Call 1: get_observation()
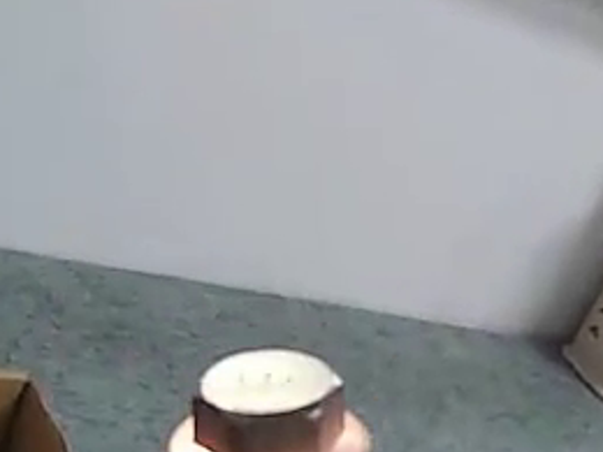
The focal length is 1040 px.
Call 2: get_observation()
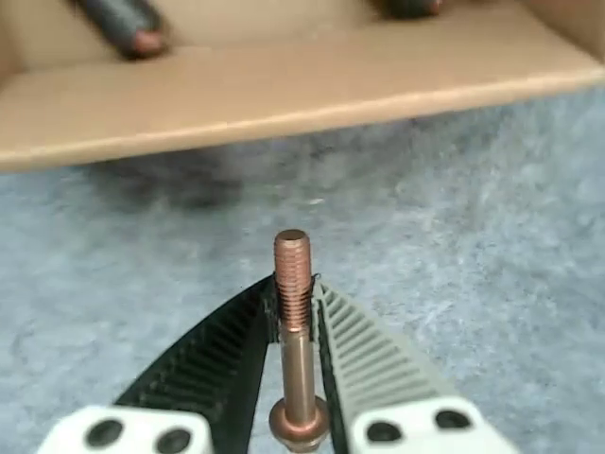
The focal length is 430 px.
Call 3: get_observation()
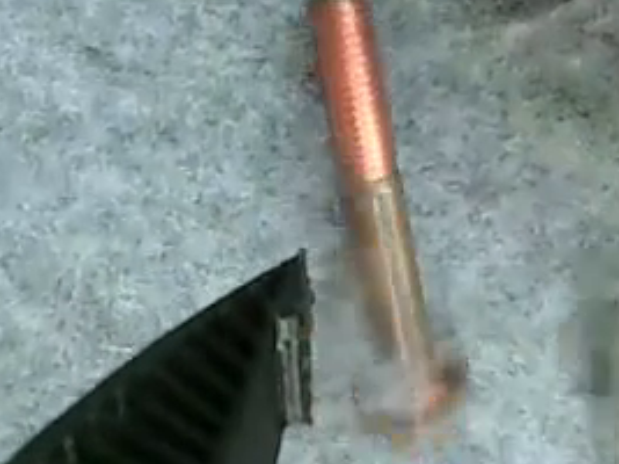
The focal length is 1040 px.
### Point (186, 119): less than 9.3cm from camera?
No

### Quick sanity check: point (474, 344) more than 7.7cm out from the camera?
Yes

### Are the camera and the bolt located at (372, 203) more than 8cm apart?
Yes

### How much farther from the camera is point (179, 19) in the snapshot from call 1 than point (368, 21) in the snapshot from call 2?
38.5cm

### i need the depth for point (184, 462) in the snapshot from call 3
About 10.0cm

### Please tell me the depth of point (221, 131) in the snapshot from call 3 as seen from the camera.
About 16.7cm

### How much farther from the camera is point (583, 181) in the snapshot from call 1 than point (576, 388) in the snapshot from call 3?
48.3cm

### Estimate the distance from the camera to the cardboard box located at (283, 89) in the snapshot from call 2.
About 10.2cm

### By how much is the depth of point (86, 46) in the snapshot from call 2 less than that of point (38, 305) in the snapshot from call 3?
4.5cm

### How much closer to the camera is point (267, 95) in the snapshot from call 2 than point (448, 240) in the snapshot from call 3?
7.4cm

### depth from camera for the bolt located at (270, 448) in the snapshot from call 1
About 10.8cm

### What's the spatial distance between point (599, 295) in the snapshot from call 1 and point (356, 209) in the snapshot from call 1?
About 21.9cm

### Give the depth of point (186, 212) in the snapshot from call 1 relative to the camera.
About 57.2cm

